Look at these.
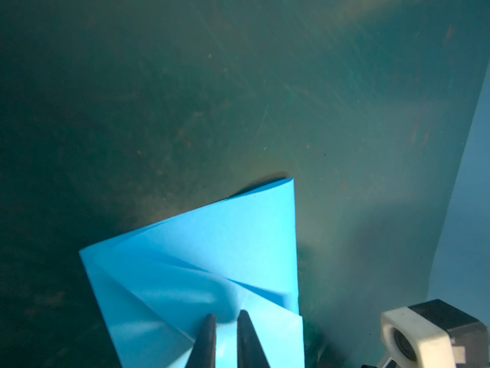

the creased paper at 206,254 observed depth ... 84mm
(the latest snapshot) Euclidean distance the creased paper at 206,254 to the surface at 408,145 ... 234mm
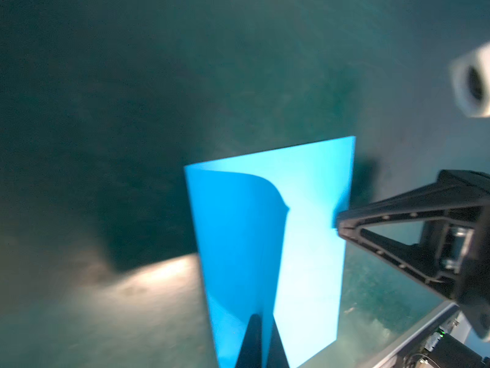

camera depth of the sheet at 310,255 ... 155mm
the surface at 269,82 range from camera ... 107mm
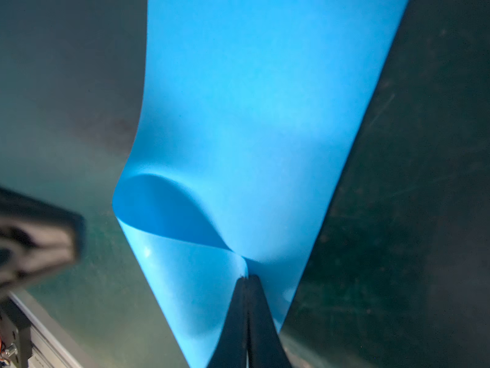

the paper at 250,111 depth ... 77mm
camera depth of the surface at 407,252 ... 72mm
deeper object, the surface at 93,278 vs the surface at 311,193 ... the surface at 93,278
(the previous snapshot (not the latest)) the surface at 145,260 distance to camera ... 106mm
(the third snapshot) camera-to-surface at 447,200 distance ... 64mm
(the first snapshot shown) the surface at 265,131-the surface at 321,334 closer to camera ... the surface at 265,131
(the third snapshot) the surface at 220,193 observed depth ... 90mm
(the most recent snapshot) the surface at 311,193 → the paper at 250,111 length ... 37mm
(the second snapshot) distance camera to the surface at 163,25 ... 84mm
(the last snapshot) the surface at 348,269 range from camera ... 81mm
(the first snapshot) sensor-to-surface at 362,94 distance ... 145mm
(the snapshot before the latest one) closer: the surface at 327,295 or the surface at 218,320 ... the surface at 218,320
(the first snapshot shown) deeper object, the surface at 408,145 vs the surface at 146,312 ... the surface at 408,145
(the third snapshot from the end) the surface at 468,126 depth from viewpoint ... 399mm
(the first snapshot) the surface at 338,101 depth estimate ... 128mm
